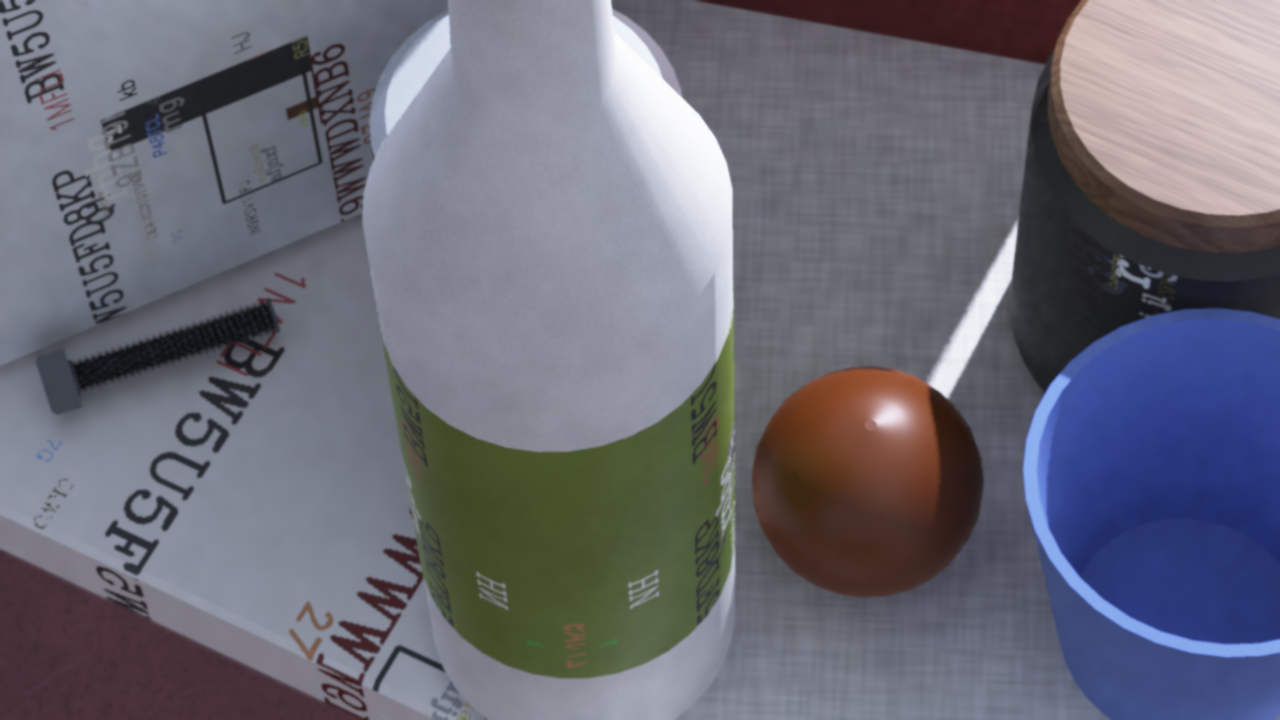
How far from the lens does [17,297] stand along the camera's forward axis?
916mm

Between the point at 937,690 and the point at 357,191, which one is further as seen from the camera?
the point at 357,191

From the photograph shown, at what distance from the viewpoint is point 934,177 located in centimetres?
96.0

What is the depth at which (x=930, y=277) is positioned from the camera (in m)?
0.945

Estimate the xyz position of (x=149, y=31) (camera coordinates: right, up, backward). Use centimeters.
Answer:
(-11.6, 7.8, -85.4)

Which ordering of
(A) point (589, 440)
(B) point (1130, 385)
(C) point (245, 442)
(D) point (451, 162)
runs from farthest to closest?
1. (C) point (245, 442)
2. (B) point (1130, 385)
3. (A) point (589, 440)
4. (D) point (451, 162)

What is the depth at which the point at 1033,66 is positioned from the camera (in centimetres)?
97.8

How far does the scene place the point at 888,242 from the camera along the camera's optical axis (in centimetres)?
95.0

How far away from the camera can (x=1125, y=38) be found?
2.782 feet

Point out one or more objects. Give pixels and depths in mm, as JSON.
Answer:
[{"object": "bolt", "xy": [148, 354], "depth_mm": 930}]

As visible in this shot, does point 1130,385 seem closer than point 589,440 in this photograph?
No

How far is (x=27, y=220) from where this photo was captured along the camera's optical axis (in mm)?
892

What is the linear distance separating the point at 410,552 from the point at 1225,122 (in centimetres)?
23.3

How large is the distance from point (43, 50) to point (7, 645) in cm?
107.7

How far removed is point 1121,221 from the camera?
837 mm

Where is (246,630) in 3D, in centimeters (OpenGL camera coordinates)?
(-9.9, -6.8, -90.3)

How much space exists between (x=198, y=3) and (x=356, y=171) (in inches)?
3.91
